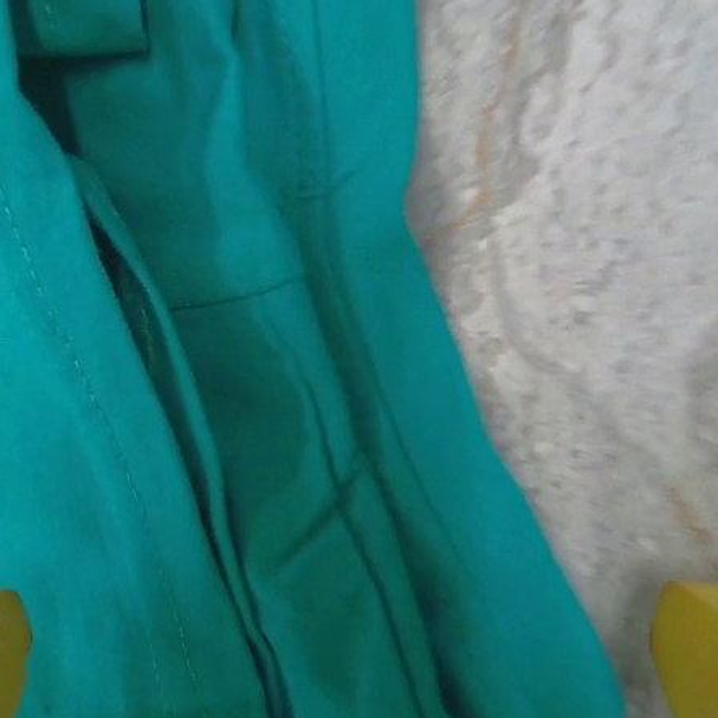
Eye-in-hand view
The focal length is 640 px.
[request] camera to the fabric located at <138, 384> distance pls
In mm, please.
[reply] roughly 97 mm
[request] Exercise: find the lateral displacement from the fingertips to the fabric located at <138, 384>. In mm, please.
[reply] 31 mm left
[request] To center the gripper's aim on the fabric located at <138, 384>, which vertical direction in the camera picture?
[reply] up
